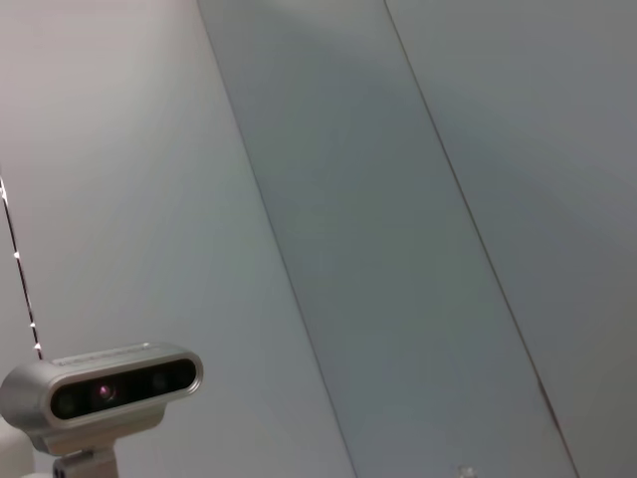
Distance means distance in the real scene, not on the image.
How much is the distance from pixel [348, 401] to pixel [29, 251]? A rough figure will do. Tell me briefly.
=> About 503 mm.
which one is more distant pixel [378, 173] or pixel [133, 298]
Tell me briefly.
=> Pixel [133, 298] is the more distant one.
Is pixel [348, 401] or is pixel [576, 111] the farther one from the camera? Tell me briefly.
=> pixel [348, 401]
Relative to the camera, is pixel [616, 390] nearer than pixel [312, 142]? Return a boolean.
=> True
